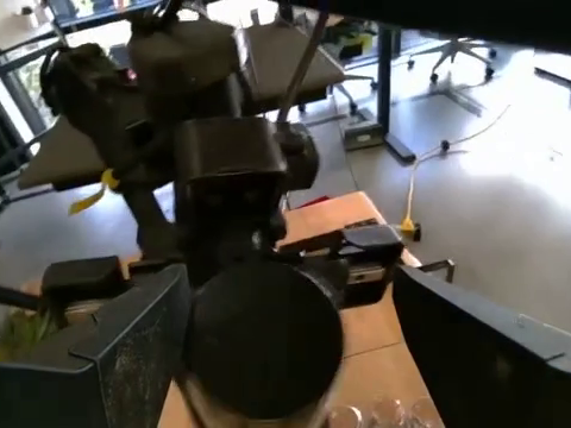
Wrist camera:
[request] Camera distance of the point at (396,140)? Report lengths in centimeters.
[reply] 251 centimeters.
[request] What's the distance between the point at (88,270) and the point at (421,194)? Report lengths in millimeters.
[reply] 2155 millimeters.
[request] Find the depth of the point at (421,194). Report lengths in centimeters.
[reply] 215 centimeters.
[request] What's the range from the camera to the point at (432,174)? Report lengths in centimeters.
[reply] 228 centimeters.
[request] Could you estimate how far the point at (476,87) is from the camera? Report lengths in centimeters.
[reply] 305 centimeters.
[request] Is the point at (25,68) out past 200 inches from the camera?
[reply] No.
